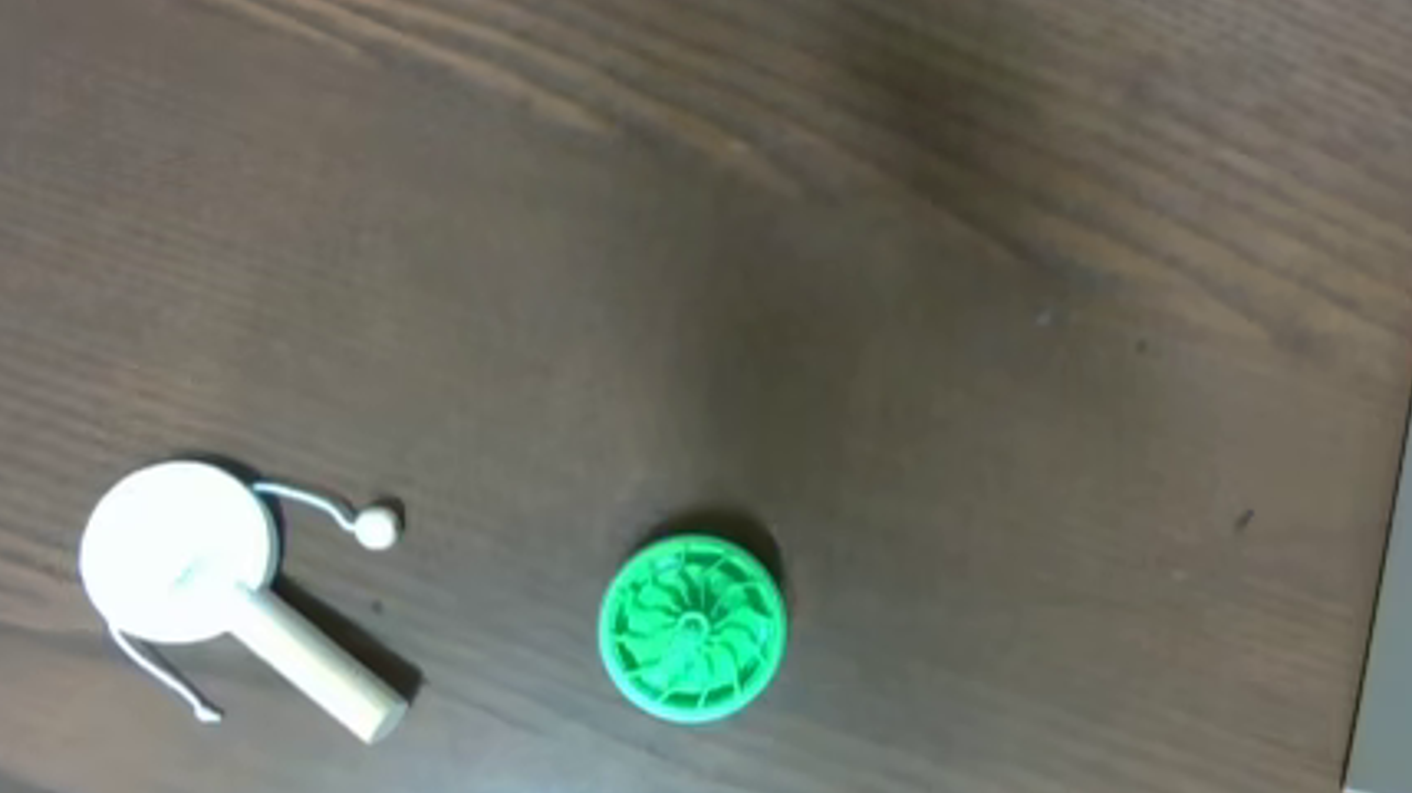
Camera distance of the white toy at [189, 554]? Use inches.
Roughly 11.7 in from the viewpoint.
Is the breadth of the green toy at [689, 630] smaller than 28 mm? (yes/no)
no
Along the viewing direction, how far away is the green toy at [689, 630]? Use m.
The green toy at [689, 630] sits about 0.297 m away.
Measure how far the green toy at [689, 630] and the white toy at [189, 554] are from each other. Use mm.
The distance is about 142 mm.
